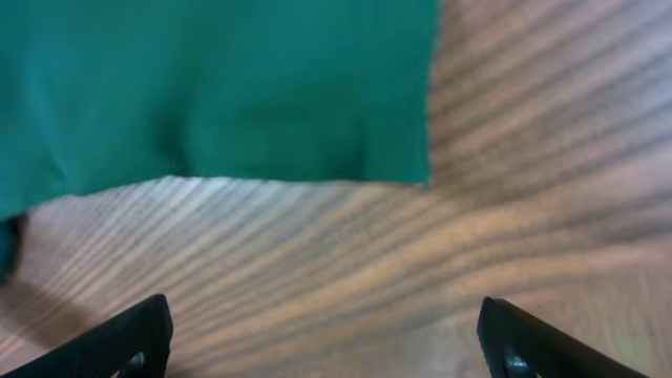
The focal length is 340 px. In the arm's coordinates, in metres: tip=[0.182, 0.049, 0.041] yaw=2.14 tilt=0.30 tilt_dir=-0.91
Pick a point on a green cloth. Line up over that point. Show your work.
Green cloth: at (234, 88)
Where the gripper would land: (372, 217)
Error right in the image ~ -0.058 m
Error up in the image ~ 0.049 m
Image right, in the arm's axes = (cos(yaw), sin(yaw)) = (cos(2.14), sin(2.14)) = (-0.539, 0.842)
Image up, in the arm's axes = (-sin(yaw), cos(yaw)) = (-0.842, -0.539)
Move = error right * image right + error up * image up = -0.058 * (-0.539, 0.842) + 0.049 * (-0.842, -0.539) = (-0.010, -0.075) m
New position = tip + move = (0.182, 0.049) + (-0.010, -0.075) = (0.172, -0.026) m
Distance to move = sqrt((-0.010)**2 + (-0.075)**2) = 0.076 m
Already lined up (within 0.02 m)? 0.076 >= 0.02, so no
